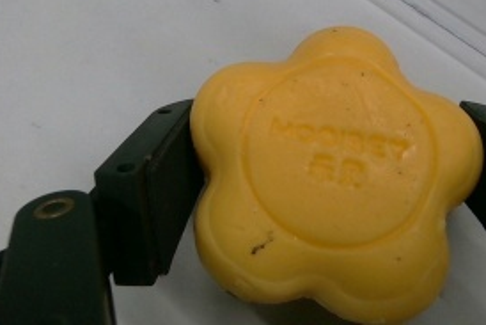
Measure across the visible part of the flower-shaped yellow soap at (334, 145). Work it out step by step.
Actual size ≈ 5.1 cm
Endpoints: (305, 295), (358, 28)
Size in the image = √((358 − 305)² + (295 − 28)²) = 272 px
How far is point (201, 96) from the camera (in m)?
0.071
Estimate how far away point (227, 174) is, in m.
0.073
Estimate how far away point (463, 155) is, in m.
0.068
